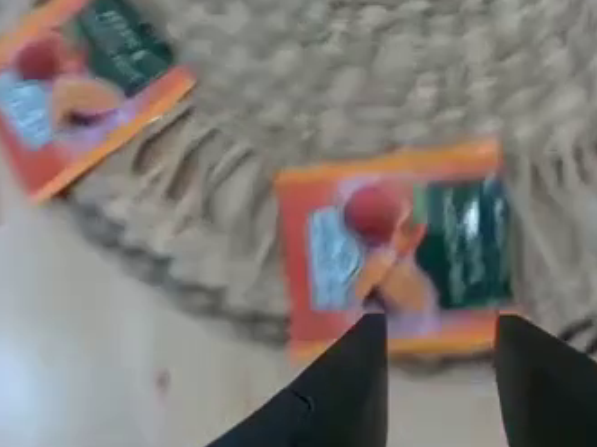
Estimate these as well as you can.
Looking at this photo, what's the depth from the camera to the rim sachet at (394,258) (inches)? 7.3 inches
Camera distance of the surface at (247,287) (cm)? 20.8 centimeters
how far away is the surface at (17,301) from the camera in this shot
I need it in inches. 9.5 inches
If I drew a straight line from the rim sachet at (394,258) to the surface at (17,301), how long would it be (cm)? 15.0 centimeters
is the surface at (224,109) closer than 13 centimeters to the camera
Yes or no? no
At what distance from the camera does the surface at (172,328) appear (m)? 0.220 meters
